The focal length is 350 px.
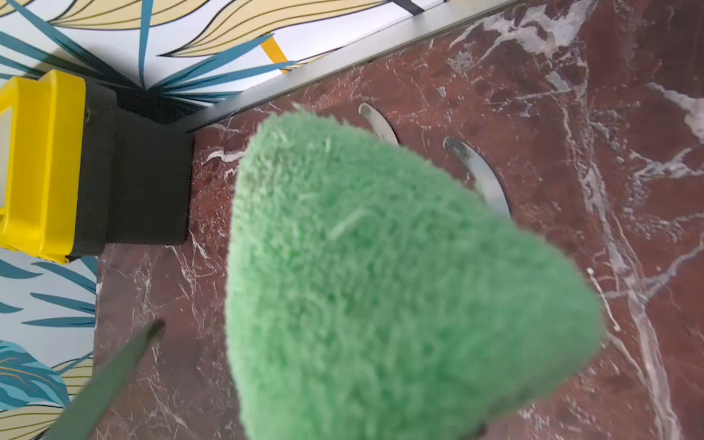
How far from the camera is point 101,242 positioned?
1.249 feet

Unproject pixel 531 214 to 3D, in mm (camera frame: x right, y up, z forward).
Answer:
(122, 3, 240)

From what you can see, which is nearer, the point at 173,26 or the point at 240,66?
the point at 173,26

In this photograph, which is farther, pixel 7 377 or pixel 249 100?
pixel 7 377

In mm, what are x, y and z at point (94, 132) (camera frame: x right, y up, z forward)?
(-271, 84, 374)

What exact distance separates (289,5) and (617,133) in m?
0.274

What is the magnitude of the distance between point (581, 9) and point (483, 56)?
0.062m

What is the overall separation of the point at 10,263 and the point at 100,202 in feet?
1.285

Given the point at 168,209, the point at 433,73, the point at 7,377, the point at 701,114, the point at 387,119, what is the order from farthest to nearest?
the point at 7,377
the point at 168,209
the point at 387,119
the point at 433,73
the point at 701,114

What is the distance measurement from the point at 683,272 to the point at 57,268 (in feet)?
2.836

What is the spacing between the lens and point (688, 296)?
19.1 centimetres

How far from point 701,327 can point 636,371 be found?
0.038 meters

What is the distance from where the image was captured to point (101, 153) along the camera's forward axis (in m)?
0.379

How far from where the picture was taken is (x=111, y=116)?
38.7 cm

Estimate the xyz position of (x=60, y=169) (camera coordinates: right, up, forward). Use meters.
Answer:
(-0.291, 0.046, 0.351)

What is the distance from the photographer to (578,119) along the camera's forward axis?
23.2 cm

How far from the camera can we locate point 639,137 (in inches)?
8.39

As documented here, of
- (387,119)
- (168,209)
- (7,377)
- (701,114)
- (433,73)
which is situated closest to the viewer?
(701,114)

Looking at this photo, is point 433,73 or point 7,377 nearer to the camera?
point 433,73

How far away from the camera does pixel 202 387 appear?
42.7cm

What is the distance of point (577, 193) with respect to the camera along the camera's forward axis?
0.227 m

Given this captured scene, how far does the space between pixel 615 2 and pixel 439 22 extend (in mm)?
126

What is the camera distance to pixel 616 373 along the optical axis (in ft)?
0.667
